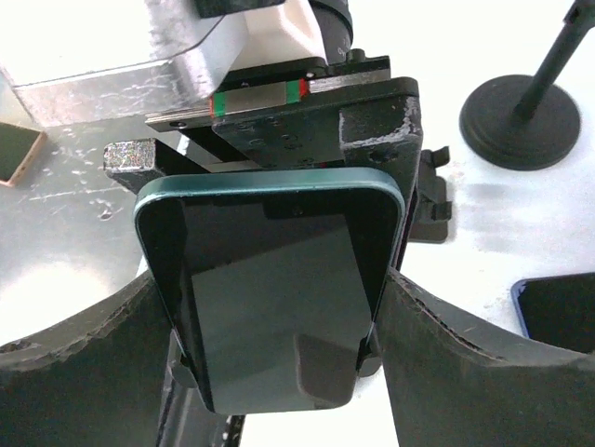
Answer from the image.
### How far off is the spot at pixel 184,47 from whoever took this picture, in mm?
65

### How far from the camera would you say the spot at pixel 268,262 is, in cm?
11.7

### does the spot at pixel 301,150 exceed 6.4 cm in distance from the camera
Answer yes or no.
Yes.

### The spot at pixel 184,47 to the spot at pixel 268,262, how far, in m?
0.067

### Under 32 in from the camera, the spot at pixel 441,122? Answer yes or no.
Yes.

